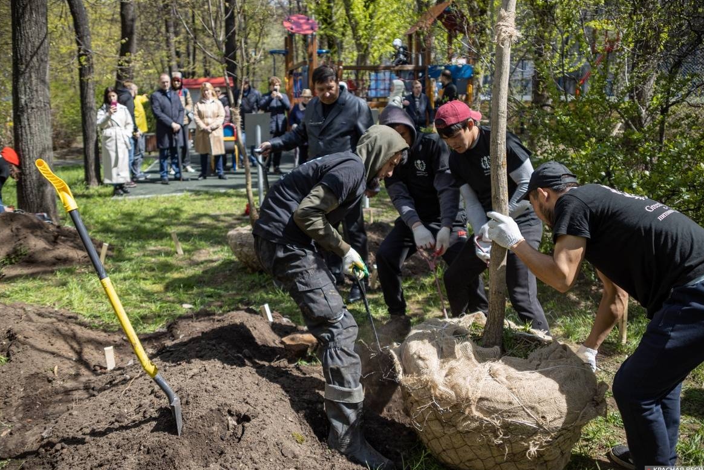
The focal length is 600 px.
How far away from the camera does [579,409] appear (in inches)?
103

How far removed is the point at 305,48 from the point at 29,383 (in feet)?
47.4

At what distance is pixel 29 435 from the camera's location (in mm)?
3228

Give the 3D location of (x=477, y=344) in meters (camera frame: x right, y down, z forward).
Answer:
(0.66, 0.57, 3.13)

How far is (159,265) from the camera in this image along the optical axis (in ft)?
21.6

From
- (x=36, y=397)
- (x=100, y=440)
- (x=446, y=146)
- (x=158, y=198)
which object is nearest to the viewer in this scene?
(x=100, y=440)

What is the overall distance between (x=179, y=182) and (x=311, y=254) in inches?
361

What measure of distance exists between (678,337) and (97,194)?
996 cm

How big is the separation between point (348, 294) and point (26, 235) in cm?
372

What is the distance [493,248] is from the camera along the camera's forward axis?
307 cm

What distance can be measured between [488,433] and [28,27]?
7.29 metres

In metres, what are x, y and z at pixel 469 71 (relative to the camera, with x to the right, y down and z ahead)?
(2.11, -2.95, 10.72)

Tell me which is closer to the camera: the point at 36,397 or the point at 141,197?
the point at 36,397

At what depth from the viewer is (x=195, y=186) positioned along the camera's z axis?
11181mm

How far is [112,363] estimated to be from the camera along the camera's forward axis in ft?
13.7

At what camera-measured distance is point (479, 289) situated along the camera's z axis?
4489mm

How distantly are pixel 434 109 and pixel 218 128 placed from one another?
4562mm

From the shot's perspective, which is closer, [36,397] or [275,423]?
[275,423]

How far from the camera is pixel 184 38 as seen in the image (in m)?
24.0

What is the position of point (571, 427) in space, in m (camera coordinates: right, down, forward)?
(0.96, 0.84, 2.61)

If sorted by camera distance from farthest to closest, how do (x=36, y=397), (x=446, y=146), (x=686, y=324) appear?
(x=446, y=146) > (x=36, y=397) > (x=686, y=324)

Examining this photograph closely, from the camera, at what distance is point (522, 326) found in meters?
3.39
